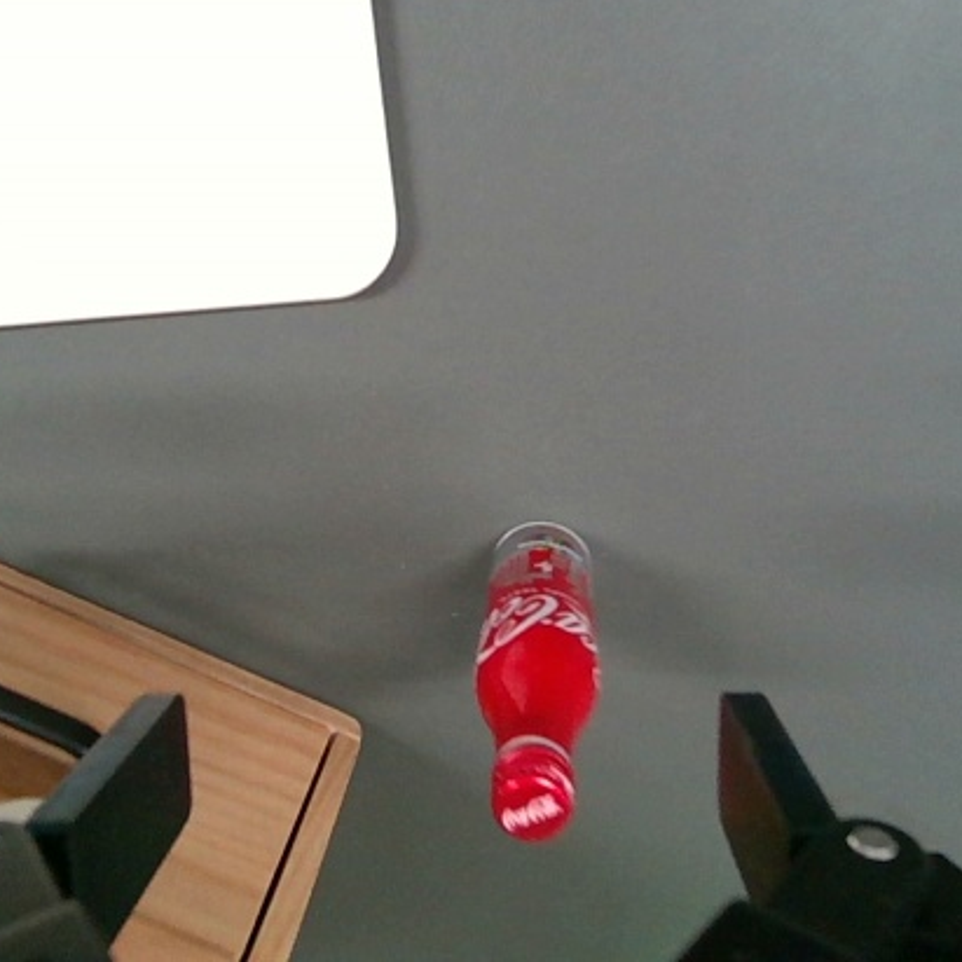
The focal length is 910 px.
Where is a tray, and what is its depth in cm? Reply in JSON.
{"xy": [45, 76], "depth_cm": 42.3}
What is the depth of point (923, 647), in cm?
48.5
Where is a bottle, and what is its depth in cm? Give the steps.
Position in the image: (537, 675)
Edge pixels: (476, 682), (600, 682)
Span in pixels = 600 - 476 = 124 px
Real span ≈ 5.0 cm
Distance from the camera = focal length · real span / span in pixels = 910 · 5.0 / 124 = 36.7 cm
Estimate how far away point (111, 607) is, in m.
0.497
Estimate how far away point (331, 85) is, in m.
0.419
